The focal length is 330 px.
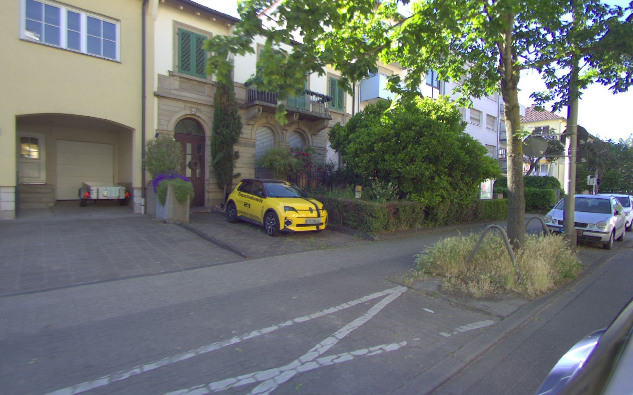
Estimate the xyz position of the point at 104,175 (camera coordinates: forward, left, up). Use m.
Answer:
(15.97, 10.14, 0.86)

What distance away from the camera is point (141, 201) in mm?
11596

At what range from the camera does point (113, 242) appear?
7.26m

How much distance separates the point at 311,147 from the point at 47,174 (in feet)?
38.4

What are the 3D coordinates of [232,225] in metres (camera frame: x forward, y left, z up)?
(10.38, 2.54, -0.97)

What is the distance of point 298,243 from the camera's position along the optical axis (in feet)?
26.4

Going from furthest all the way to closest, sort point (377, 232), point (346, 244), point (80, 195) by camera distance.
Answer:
point (80, 195) > point (377, 232) > point (346, 244)

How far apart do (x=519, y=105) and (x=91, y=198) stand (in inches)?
546

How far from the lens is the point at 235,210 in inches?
423

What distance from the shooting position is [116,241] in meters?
7.27

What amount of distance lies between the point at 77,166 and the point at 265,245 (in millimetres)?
12641

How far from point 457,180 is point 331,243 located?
20.4ft

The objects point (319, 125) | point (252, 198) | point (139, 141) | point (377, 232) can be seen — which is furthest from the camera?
point (319, 125)

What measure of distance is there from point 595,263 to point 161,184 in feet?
36.6

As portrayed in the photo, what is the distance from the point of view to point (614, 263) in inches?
283

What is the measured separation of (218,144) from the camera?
12.8 metres

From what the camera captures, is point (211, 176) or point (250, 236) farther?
point (211, 176)

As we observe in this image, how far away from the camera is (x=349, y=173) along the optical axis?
48.2 ft

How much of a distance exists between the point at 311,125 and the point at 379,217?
808cm

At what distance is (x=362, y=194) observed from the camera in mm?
11412

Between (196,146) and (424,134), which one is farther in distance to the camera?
(196,146)

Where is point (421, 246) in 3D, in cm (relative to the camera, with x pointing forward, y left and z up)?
(810, -270, -127)

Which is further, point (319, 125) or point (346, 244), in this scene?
point (319, 125)
